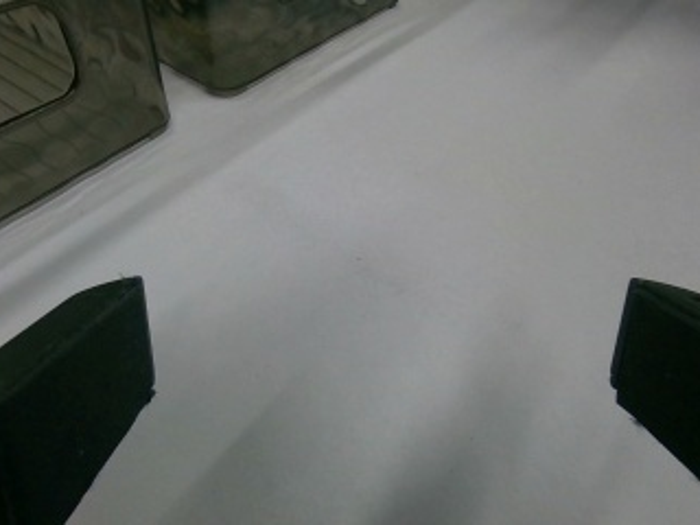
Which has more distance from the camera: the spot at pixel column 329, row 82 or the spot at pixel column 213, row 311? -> the spot at pixel column 329, row 82
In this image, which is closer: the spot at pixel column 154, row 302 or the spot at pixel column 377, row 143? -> the spot at pixel column 154, row 302
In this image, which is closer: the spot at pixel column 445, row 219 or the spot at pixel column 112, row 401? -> the spot at pixel column 112, row 401
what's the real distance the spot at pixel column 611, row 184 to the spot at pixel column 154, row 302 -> 0.183 m
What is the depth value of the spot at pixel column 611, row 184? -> 0.199 m
